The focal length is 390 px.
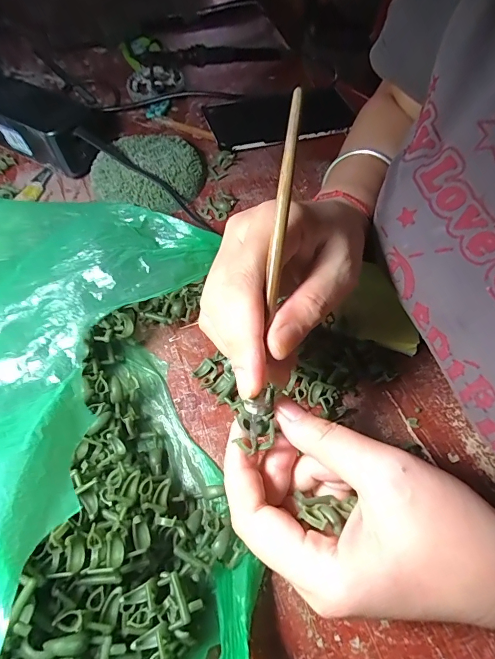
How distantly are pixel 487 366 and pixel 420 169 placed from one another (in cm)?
10.6

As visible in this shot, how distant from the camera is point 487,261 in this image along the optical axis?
18.3 centimetres

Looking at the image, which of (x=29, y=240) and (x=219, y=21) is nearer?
(x=29, y=240)

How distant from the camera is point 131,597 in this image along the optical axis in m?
0.189

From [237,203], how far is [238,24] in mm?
363

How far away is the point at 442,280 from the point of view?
7.78 inches

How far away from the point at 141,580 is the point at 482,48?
12.20 inches

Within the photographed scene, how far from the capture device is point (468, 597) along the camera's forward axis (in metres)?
0.138

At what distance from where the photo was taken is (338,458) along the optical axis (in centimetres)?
16.8

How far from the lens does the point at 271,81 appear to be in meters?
0.492

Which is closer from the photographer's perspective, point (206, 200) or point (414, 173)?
point (414, 173)

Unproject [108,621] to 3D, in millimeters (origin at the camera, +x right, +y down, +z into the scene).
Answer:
(-66, 139, 183)

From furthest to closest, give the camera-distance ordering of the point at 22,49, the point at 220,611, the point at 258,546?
the point at 22,49
the point at 220,611
the point at 258,546

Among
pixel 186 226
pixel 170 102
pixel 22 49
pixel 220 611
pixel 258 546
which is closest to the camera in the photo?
pixel 258 546

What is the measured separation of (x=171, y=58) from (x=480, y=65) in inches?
15.66

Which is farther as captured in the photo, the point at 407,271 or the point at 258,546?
the point at 407,271

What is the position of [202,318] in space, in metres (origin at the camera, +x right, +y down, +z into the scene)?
(-0.023, -0.005, 0.198)

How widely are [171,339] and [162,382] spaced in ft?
0.120

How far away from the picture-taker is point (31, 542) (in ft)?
0.403

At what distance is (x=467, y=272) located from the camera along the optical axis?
0.189 metres

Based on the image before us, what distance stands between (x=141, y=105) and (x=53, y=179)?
0.471 ft

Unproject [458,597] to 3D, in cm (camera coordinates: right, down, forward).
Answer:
(7.6, 9.6, 13.9)

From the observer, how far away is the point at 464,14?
184 millimetres
